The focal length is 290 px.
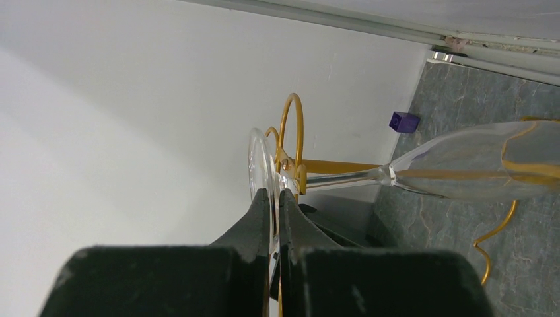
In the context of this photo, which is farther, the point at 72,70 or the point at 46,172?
the point at 46,172

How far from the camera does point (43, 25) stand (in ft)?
1.46

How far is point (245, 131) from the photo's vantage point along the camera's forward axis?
58.2 cm

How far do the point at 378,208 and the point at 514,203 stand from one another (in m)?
0.32

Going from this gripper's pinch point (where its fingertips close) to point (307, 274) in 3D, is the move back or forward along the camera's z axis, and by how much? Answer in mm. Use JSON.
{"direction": "back", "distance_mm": 117}

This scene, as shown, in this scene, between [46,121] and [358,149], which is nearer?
[46,121]

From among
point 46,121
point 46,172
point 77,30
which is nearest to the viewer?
point 77,30

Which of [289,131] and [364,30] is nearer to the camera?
[364,30]

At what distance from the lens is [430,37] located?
0.53 m

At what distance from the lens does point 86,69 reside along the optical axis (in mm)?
481

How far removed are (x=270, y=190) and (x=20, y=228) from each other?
722 millimetres

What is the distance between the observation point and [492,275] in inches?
15.51

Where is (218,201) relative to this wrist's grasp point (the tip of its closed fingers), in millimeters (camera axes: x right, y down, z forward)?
(-134, 78, 501)

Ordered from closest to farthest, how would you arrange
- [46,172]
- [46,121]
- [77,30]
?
[77,30]
[46,121]
[46,172]

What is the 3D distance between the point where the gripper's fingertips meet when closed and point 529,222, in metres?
0.38

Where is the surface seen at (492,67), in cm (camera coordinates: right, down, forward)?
(31.7, -13.7, 41.8)

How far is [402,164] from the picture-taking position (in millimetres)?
177

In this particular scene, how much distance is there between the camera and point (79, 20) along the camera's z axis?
0.45 m

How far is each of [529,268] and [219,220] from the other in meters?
0.56

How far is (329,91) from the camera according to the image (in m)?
0.57

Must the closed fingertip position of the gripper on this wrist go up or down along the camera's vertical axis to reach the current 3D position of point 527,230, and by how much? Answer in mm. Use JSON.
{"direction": "down", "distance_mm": 72}

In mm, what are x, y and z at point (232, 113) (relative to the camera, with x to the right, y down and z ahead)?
(-90, -91, 561)

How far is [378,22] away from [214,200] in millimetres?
486

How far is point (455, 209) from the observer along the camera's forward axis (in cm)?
46.0

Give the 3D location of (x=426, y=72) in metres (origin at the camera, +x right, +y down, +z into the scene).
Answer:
(0.281, -0.165, 0.540)

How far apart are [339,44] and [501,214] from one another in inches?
14.84

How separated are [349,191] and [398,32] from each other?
35.5 cm
